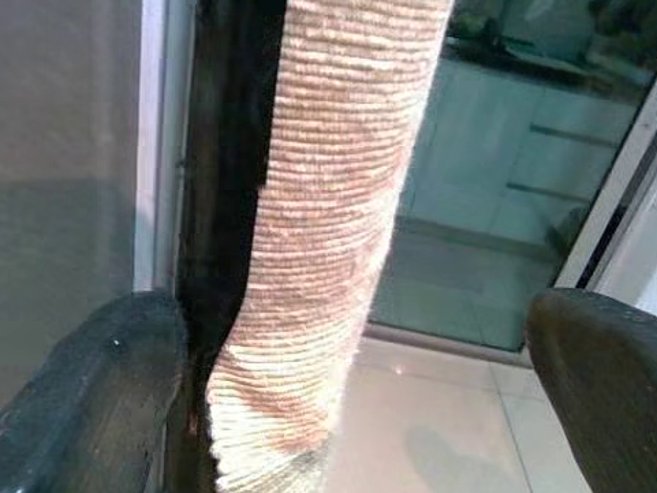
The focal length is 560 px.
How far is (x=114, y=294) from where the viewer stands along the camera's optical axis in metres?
0.10

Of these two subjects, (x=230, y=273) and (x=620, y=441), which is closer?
(x=620, y=441)

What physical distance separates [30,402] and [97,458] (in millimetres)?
10

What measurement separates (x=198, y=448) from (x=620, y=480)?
73mm

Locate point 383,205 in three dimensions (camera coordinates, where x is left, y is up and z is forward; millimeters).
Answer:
(-9, 7, 97)

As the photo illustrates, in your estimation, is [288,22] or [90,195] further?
[90,195]

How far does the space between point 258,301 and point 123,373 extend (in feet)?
0.10

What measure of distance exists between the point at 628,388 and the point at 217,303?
64 mm

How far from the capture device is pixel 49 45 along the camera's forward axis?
81 mm

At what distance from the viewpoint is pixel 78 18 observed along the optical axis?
3.12 inches

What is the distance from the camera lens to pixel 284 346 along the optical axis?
102mm

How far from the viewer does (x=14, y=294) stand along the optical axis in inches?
4.06

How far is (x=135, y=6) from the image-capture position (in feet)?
0.27

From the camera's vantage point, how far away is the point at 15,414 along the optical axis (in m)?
0.06

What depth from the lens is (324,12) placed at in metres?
0.07

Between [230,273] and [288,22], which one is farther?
[230,273]

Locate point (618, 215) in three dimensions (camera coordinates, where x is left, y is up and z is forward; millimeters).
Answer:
(-631, 68, 1230)

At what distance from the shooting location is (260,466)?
112mm

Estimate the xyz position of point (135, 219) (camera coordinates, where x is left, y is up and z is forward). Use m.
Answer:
(0.035, 0.005, 0.098)
